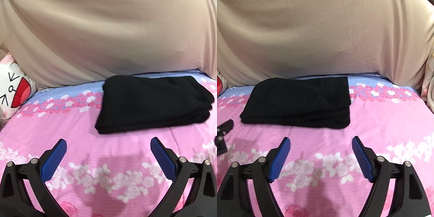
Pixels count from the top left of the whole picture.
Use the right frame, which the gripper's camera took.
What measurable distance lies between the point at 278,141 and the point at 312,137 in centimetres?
7.1

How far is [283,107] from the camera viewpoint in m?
0.206

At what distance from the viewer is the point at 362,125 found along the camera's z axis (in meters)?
0.219

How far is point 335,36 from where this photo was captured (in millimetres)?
266

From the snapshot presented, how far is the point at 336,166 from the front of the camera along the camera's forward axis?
146 millimetres

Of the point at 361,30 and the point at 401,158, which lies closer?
the point at 401,158

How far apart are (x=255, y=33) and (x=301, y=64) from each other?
0.227 meters

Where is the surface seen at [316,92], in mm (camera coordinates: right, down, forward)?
(-19, -36, 227)

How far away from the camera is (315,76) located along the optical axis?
432 millimetres

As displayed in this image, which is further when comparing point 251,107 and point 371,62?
point 371,62

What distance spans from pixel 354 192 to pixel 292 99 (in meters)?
0.213

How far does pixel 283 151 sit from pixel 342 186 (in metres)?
0.101

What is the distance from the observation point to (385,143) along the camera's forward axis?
17.3 cm

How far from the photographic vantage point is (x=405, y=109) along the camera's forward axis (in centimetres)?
25.8

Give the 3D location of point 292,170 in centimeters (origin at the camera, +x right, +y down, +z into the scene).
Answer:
(-5.2, 10.0, 14.0)

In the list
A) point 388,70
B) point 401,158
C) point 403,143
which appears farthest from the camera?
point 388,70

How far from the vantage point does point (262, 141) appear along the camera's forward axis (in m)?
0.185
